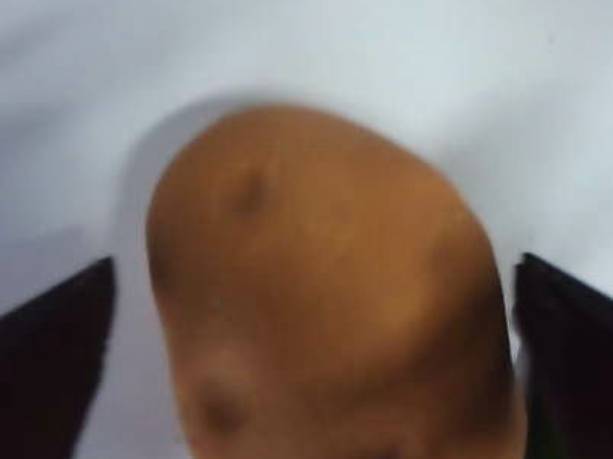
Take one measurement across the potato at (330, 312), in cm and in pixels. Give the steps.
True span ≈ 6.1 cm
Endpoints: (166, 344), (499, 281)
Apparent span = √((499 - 166)² + (344 - 281)²) = 339 px
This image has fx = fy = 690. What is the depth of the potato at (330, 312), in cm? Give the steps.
Distance from the camera = focal length × true span / apparent span = 690 × 6.1 / 339 = 12.4 cm
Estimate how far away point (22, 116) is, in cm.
15.3
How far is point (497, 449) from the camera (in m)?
0.120
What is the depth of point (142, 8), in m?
0.157
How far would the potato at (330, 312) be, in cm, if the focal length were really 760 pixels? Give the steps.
Distance from the camera = focal length × true span / apparent span = 760 × 6.1 / 339 = 13.7 cm
